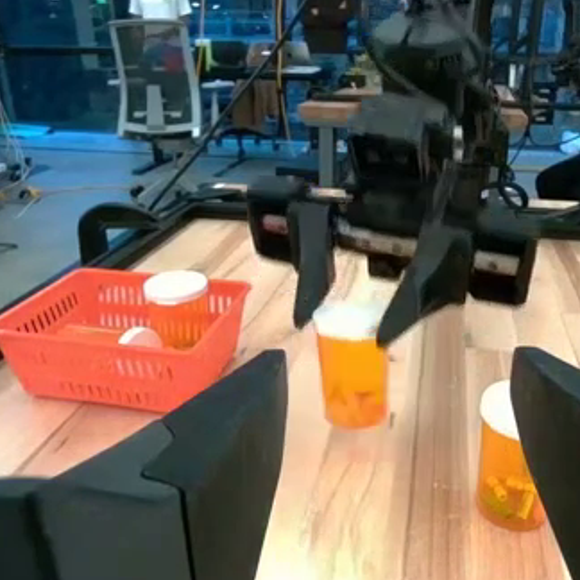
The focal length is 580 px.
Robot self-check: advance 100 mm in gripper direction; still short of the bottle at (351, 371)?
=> Yes
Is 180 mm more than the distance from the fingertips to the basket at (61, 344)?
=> No
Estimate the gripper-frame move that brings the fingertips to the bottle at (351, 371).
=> You'd move 0.011 m to the left, 0.109 m down and 0.196 m forward.
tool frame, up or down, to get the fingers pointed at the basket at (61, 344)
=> Go down.
